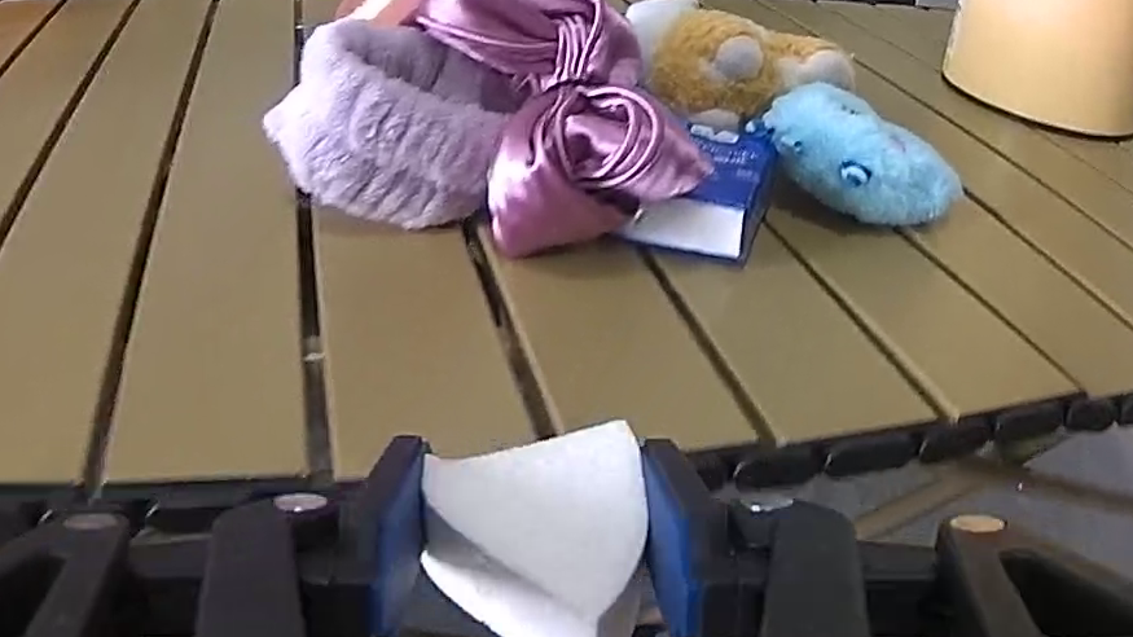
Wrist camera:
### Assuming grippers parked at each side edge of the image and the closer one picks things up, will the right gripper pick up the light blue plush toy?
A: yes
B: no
A

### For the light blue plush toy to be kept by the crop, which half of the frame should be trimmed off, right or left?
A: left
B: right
A

